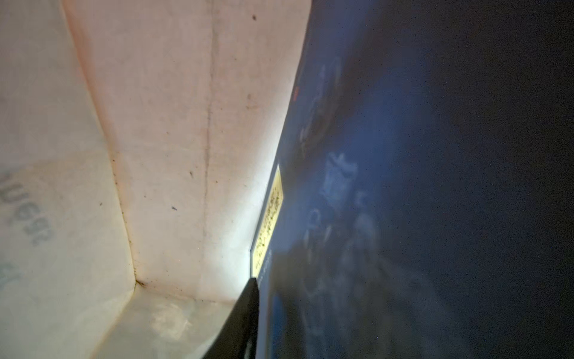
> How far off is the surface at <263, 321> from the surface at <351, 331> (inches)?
~2.6 in
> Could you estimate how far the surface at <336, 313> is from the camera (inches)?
About 2.4 in from the camera.
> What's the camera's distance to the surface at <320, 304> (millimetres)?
I'd say 66 mm.
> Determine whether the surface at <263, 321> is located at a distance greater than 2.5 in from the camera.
Yes
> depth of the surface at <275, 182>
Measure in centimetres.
Around 12.8 cm.
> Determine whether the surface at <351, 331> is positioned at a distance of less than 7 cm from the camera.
Yes
